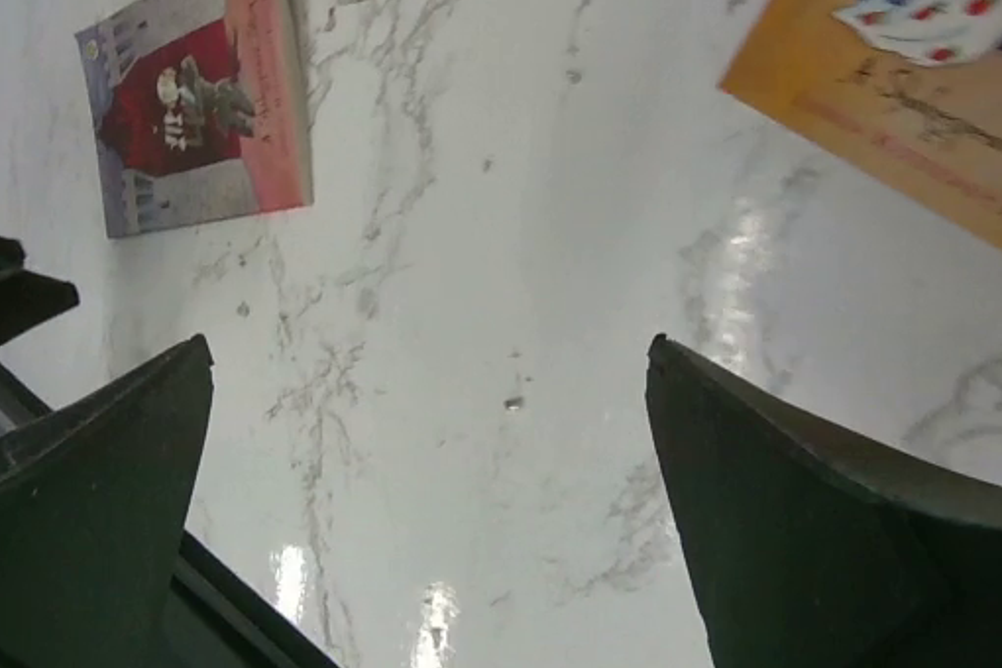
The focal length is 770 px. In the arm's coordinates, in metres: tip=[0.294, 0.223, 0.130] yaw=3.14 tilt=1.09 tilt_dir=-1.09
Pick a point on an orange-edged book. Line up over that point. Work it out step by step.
Orange-edged book: at (951, 16)
Where the gripper would land: (684, 328)
Offset right in the picture: about 0.074 m
Offset up in the picture: about 0.077 m
Picture right, in the arm's axes = (cos(yaw), sin(yaw)) = (cos(3.14), sin(3.14)) = (-1.000, 0.002)
Picture up, in the arm's axes = (-sin(yaw), cos(yaw)) = (-0.002, -1.000)
Move = offset right * picture right + offset up * picture up = 0.074 * (-1.000, 0.002) + 0.077 * (-0.002, -1.000) = (-0.074, -0.077) m
Goal = tip + move = (0.294, 0.223) + (-0.074, -0.077) = (0.220, 0.146) m
Length of the move = sqrt((-0.074)^2 + (-0.077)^2) = 0.107 m
Lined up already (within 0.02 m)? 0.107 >= 0.02, so no
